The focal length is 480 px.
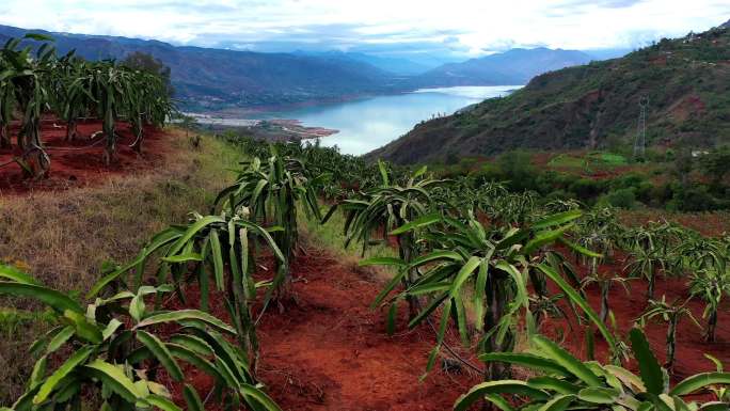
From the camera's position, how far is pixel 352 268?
6.20m

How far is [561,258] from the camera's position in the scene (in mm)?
3141

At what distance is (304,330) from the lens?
4453 millimetres

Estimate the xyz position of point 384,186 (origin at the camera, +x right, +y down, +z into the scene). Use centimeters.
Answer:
(19, -18, 455)

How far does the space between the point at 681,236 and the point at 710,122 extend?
5216 cm

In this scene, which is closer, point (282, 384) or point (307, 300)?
point (282, 384)

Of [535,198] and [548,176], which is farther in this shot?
[548,176]

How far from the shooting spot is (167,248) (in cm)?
332

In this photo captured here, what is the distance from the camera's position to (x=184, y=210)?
6.70 metres

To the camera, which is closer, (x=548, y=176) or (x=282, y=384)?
(x=282, y=384)

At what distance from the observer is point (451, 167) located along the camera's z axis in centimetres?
4053

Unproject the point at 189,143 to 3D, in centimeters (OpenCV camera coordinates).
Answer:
(-480, -169, 1310)

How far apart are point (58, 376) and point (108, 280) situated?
759mm

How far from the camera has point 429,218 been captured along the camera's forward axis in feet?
9.52

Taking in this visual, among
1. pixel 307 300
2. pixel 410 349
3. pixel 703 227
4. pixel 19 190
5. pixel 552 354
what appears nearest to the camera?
pixel 552 354

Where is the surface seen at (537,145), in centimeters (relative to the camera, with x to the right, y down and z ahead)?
(2362, -819, 6562)

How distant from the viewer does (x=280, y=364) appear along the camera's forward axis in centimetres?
374

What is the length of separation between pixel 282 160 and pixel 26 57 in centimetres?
434

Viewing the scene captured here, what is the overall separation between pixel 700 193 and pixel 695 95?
38400 mm

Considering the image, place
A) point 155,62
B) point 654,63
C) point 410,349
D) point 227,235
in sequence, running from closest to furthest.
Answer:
point 227,235 < point 410,349 < point 155,62 < point 654,63

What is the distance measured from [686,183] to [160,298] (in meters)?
35.7

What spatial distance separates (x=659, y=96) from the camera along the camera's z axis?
6356 centimetres

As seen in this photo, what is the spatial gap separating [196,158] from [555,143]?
63752mm
